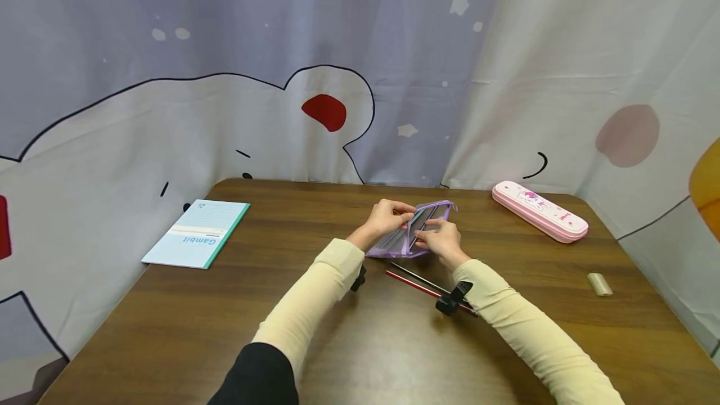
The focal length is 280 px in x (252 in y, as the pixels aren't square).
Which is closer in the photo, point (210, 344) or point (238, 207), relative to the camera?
point (210, 344)

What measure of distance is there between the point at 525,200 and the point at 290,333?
0.622 m

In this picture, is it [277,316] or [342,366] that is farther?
[342,366]

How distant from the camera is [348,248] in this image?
41.6cm

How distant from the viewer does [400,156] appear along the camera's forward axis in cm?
71.4

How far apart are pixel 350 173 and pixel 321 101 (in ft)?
0.755

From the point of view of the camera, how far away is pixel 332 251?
0.407 m

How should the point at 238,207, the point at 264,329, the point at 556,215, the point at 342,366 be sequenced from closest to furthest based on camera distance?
the point at 264,329, the point at 342,366, the point at 556,215, the point at 238,207

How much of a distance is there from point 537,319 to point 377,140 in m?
0.513

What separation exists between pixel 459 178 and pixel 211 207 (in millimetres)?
657

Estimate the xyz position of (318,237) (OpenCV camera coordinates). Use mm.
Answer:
(-105, 86, 628)

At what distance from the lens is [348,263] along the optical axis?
40.4 cm

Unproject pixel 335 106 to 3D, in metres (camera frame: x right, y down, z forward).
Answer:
(-0.065, -0.244, 0.624)

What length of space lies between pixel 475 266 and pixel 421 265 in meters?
0.169

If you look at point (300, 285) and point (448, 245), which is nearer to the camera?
point (300, 285)

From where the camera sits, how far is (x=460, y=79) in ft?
1.828

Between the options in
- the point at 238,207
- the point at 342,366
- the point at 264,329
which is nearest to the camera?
the point at 264,329

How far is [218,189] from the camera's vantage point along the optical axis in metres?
0.778

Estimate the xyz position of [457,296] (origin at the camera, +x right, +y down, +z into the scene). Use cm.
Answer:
(14.7, 16.2, 43.7)

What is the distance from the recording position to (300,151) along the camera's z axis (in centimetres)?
73.7

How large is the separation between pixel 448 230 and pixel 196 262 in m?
0.511

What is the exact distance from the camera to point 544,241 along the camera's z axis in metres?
0.632

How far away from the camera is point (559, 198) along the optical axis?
2.534 ft
